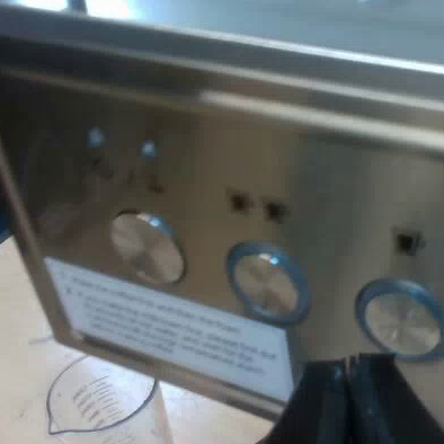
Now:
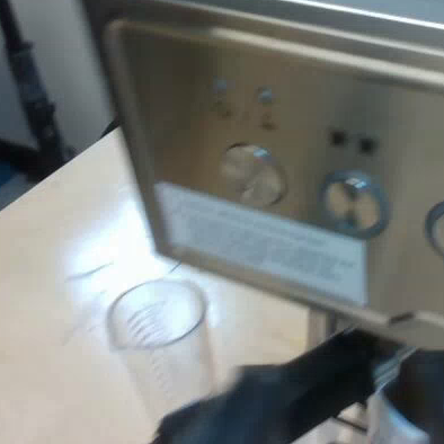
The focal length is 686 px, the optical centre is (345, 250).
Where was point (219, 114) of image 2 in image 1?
[97, 174]
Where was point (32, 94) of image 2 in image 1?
hidden
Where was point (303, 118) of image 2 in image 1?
[195, 178]
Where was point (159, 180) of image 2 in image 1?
[45, 253]
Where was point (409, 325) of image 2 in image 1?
hidden
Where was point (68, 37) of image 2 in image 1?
hidden
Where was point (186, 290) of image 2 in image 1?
hidden
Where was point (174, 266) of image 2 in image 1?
hidden
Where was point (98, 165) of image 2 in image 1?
hidden
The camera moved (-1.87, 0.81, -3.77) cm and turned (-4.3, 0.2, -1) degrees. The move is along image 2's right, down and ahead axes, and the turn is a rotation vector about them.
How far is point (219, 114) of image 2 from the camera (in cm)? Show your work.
Match in image 1: (97, 174)
Lens distortion: small
Without the rotation = (97, 174) rotated by (4.3, -0.2, 1) degrees = (93, 117)
Parallax in x = 93 - 219 = -126 px
Pixels from centre = 93 - 345 = -252 px
Depth = (focal length × move right - pixels from centre × move ahead) / parallax = (686 × (-1.87) - (-252) × (-3.77)) / (-126) = (-1282.82 - 950.04) / (-126) = -2232.86 / (-126) = 17.7 cm
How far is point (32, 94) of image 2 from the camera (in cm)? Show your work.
Match in image 1: hidden, so can't triangulate
Estimated depth ≈ 118.1 cm
